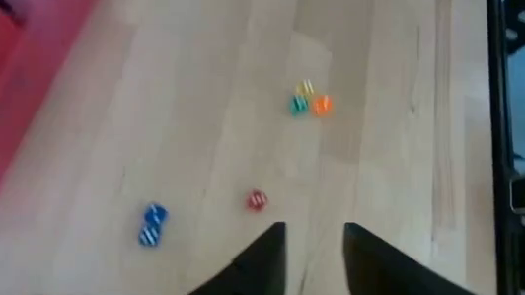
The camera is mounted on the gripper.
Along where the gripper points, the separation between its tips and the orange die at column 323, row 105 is 0.231m.
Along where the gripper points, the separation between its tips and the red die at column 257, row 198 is 0.158m.
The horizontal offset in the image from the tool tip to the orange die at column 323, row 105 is 0.029m right.
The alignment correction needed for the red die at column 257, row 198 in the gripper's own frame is 0.033m left and 0.053m down.
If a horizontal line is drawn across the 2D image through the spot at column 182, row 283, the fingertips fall above it.
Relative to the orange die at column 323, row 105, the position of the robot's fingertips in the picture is lower.
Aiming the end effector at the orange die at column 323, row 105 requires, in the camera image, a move up.
